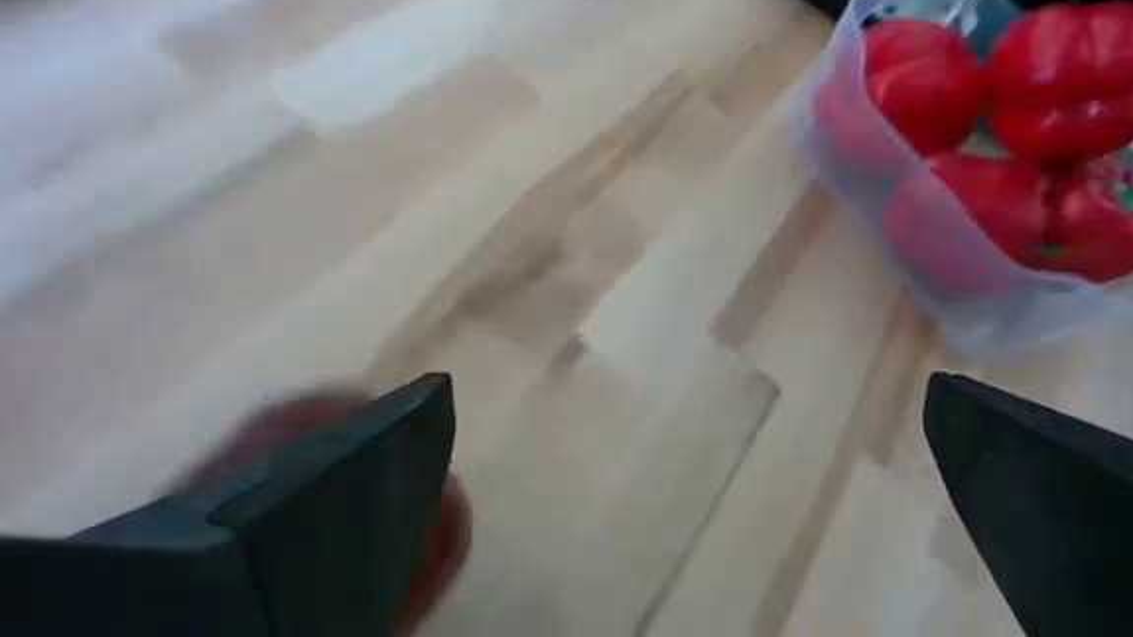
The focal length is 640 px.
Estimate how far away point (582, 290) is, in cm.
27.9
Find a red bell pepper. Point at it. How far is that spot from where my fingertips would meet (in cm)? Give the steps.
Where the fingertips would meet: pixel (695, 399), depth: about 11.0 cm
Red bell pepper: pixel (1074, 83), depth: about 29.9 cm
Ahead = object depth - fingertip depth = 29.9 - 11.0 = 18.9 cm
Right of the fingertips: about 19.8 cm
Down from the fingertips: about -11.6 cm
Distance = sqrt(ahead^2 + right^2 + down^2) = sqrt(18.9^2 + 19.8^2 + (-11.6)^2) = 29.7 cm
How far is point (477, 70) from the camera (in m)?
0.32
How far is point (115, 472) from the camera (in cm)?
19.4
